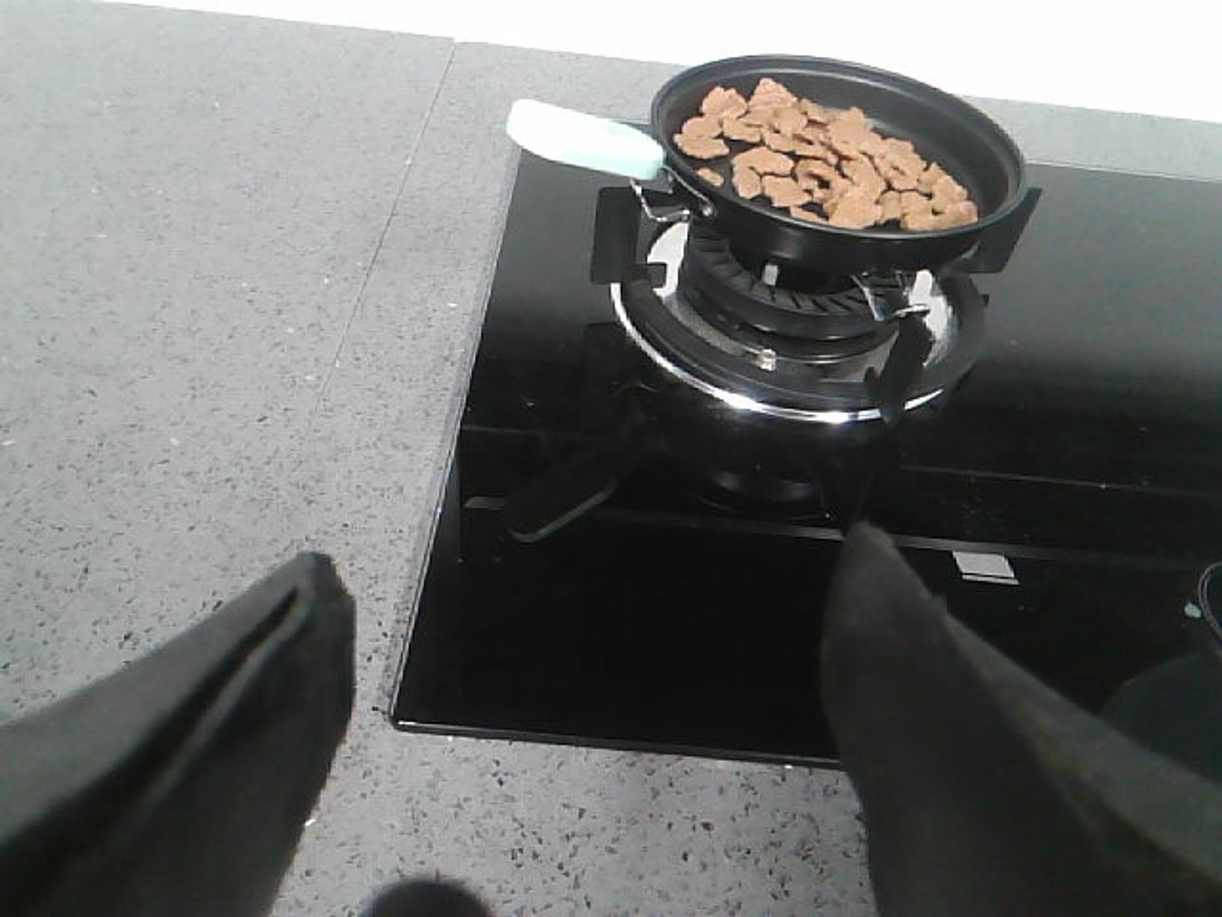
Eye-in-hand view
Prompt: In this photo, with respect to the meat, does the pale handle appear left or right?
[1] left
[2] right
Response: [1] left

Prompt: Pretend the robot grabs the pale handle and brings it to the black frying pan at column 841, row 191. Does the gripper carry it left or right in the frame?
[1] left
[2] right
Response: [2] right

